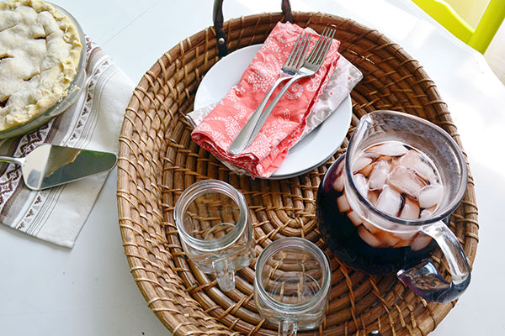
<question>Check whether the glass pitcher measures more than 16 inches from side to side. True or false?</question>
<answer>false</answer>
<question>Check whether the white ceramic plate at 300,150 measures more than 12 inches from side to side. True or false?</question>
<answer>false</answer>
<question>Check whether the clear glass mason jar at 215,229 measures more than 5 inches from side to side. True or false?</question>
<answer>false</answer>
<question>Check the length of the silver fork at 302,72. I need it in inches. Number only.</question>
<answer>8.3</answer>
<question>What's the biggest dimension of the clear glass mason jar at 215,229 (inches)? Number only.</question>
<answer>5.3</answer>
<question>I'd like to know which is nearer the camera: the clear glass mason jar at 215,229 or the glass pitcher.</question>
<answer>glass pitcher</answer>
